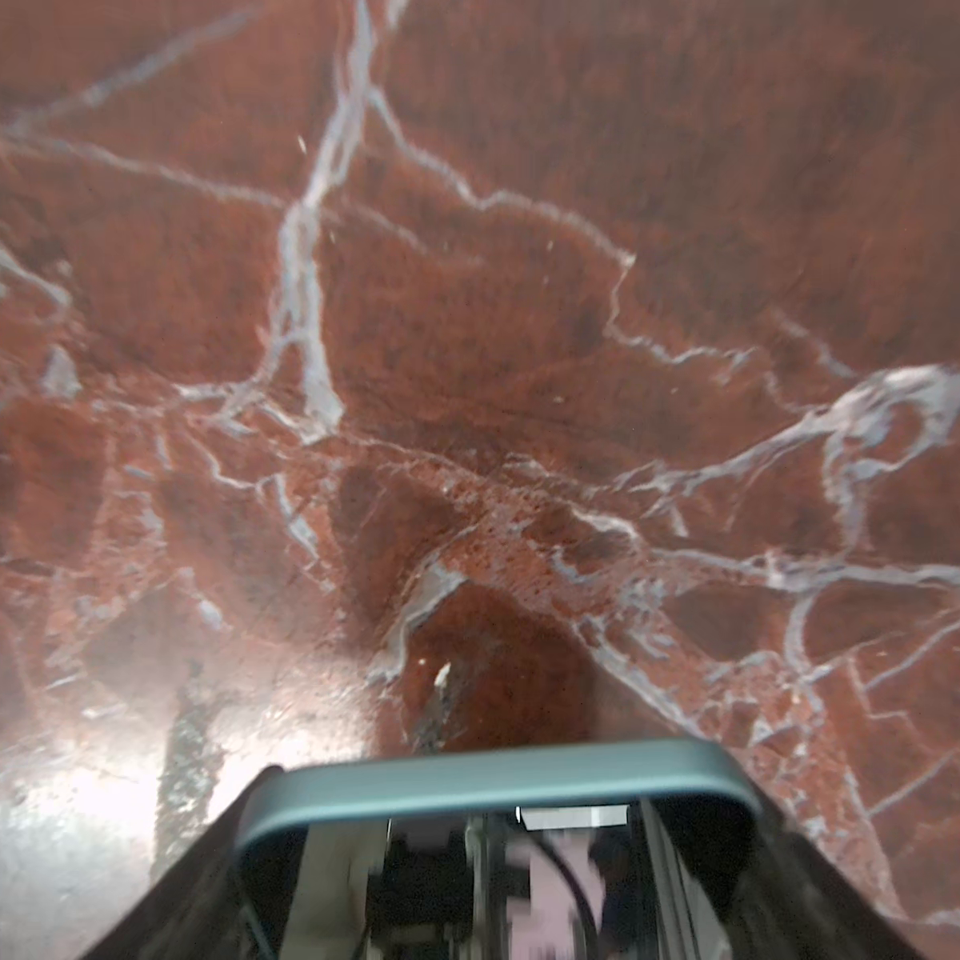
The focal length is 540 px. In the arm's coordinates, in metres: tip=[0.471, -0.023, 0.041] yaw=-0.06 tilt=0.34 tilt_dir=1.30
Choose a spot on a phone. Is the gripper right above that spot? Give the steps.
Phone: pixel (677, 845)
Going straight down, the gripper lands at: (478, 703)
Offset right in the picture ≈ 0.028 m
Offset up in the picture ≈ -0.001 m
Picture right, in the arm's axes = (cos(yaw), sin(yaw)) = (cos(-0.06), sin(-0.06)) = (0.998, -0.060)
Picture up, in the arm's axes = (-sin(yaw), cos(yaw)) = (0.060, 0.998)
Move = offset right × picture right + offset up × picture up = 0.028 × (0.998, -0.060) + (-0.001) × (0.060, 0.998) = (0.028, -0.003) m
Goal = tip + move = (0.471, -0.023) + (0.028, -0.003) = (0.499, -0.026) m
Length of the move = √(0.028² + (-0.003)²) = 0.028 m
Lined up (within 0.02 m)? 0.028 ≥ 0.02, so no
